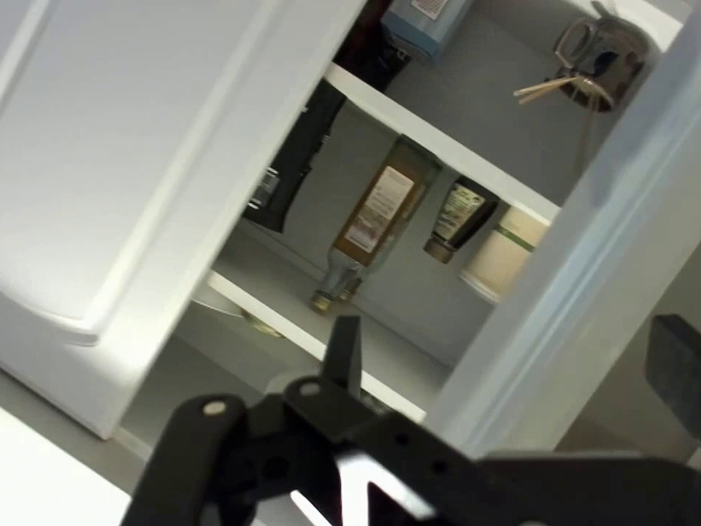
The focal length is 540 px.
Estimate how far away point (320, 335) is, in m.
0.744
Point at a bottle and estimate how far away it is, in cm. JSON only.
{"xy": [470, 203], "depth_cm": 75.2}
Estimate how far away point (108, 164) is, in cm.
54.3
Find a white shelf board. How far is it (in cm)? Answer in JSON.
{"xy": [363, 96], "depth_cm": 68.4}
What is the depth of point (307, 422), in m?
0.106
